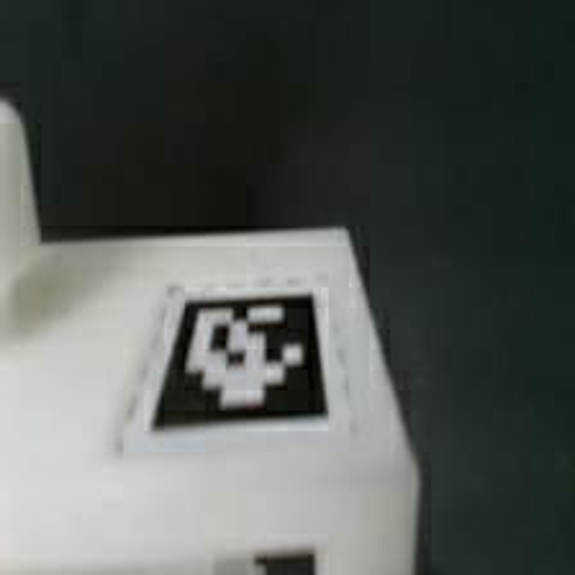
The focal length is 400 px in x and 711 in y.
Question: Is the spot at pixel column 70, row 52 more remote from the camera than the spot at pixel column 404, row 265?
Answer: no

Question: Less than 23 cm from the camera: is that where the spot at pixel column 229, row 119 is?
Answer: yes

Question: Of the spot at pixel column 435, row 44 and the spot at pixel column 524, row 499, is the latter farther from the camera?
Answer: yes

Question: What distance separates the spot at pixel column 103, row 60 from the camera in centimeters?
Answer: 11

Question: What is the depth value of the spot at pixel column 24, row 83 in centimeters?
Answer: 11

